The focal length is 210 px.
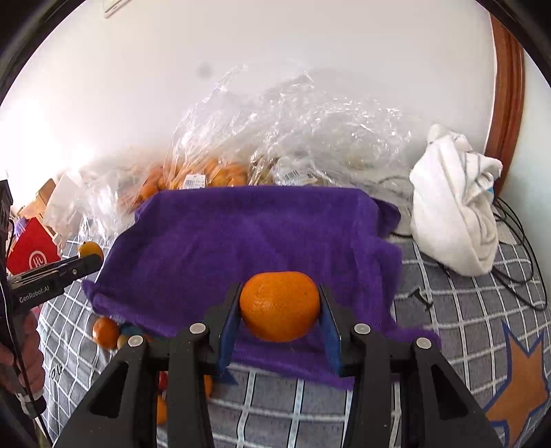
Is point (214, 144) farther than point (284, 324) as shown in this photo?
Yes

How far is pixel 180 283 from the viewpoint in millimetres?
229

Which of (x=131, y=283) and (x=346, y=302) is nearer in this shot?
(x=346, y=302)

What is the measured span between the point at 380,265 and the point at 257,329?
0.439 feet

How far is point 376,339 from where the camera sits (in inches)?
2.61

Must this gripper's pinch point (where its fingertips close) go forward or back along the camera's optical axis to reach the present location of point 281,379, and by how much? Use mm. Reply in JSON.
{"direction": "forward", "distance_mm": 23}

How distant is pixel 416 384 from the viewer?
1.81 inches

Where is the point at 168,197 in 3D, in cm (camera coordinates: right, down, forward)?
(-18.4, -6.0, 31.1)

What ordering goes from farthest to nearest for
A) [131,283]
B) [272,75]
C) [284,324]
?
1. [272,75]
2. [131,283]
3. [284,324]

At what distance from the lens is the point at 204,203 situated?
30.3 centimetres

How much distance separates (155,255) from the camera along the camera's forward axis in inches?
10.39

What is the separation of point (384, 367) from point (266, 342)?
140mm

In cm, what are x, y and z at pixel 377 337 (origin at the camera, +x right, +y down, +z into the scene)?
(3.7, 3.9, 6.8)

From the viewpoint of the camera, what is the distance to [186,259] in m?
0.25

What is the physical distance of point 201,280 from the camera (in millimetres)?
229

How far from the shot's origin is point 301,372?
138 millimetres

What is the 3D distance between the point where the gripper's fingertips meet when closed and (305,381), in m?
0.09

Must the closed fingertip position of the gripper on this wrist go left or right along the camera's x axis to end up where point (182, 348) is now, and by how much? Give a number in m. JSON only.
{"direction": "left", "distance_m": 0.035}

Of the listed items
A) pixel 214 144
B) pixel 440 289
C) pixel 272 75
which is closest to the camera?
pixel 440 289

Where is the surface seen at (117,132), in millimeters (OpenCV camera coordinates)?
(-415, -262, 377)

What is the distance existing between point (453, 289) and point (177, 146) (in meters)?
0.49

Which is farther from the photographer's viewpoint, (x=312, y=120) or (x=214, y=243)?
(x=312, y=120)

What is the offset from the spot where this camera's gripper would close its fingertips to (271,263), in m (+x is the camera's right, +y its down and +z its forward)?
(-0.010, -0.005, 0.103)

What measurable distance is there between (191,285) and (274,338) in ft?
0.55

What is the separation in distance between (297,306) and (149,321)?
16.2 cm

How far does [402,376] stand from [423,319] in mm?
138

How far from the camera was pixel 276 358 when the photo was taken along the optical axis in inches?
5.47
